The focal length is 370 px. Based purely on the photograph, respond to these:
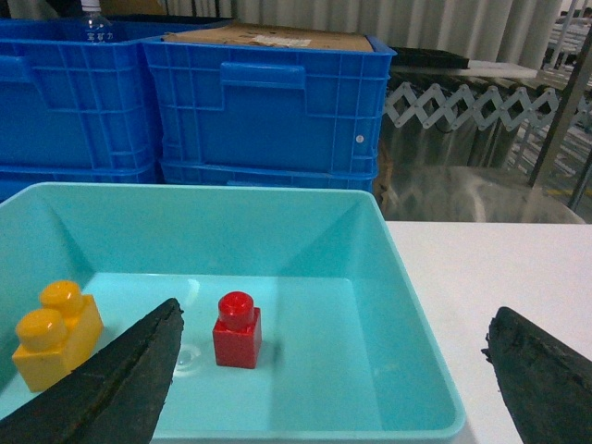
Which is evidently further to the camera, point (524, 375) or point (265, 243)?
point (265, 243)

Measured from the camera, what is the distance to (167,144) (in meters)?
0.519

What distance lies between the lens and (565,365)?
3.07 inches

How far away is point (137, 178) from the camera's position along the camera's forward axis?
0.505 meters

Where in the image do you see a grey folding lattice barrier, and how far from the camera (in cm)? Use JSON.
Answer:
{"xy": [472, 105], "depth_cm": 123.9}

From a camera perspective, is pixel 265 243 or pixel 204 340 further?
pixel 265 243

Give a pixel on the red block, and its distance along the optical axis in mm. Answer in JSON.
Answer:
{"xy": [238, 331], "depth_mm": 270}

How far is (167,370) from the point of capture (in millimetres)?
89

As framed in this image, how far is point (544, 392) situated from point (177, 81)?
1.645 ft

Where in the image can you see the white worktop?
[490,268]

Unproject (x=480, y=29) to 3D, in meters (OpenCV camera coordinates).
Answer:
(0.817, -0.926, 1.683)

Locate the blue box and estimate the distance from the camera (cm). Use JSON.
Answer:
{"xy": [421, 365], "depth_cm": 19.1}

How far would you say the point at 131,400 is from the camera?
7.2 centimetres

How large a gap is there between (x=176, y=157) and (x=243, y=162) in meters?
0.097

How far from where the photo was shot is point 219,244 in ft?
1.227

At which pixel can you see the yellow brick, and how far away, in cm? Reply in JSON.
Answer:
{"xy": [55, 334], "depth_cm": 24.6}

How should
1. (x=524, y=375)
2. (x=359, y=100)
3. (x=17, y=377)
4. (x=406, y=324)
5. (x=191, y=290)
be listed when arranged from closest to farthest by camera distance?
(x=524, y=375) → (x=406, y=324) → (x=17, y=377) → (x=191, y=290) → (x=359, y=100)

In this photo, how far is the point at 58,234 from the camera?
0.356 m

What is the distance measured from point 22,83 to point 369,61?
1.364 ft

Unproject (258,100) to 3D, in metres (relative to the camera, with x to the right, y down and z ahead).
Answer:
(-0.056, -0.169, 0.478)

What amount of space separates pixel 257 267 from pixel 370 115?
252mm

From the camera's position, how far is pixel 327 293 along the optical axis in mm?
371
